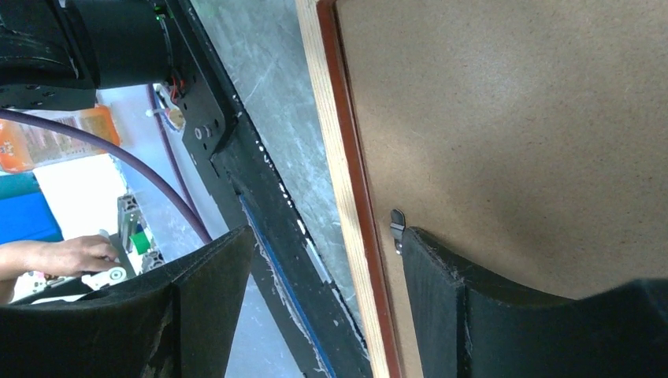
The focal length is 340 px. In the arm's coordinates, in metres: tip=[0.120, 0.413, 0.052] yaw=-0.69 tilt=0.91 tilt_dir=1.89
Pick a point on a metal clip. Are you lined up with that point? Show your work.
Metal clip: at (399, 216)
Going straight down, the gripper lands at: (362, 213)
Error right in the image ≈ 0.017 m
Error up in the image ≈ 0.002 m
Image right, in the arm's axes = (cos(yaw), sin(yaw)) = (cos(-0.69), sin(-0.69)) = (0.771, -0.637)
Image up, in the arm's axes = (-sin(yaw), cos(yaw)) = (0.637, 0.771)
Move = error right × image right + error up × image up = 0.017 × (0.771, -0.637) + 0.002 × (0.637, 0.771) = (0.014, -0.009) m
Goal = tip + move = (0.120, 0.413) + (0.014, -0.009) = (0.134, 0.404) m
Distance to move = √(0.014² + (-0.009)²) = 0.017 m
Lined up (within 0.02 m)? 0.017 < 0.02, so yes
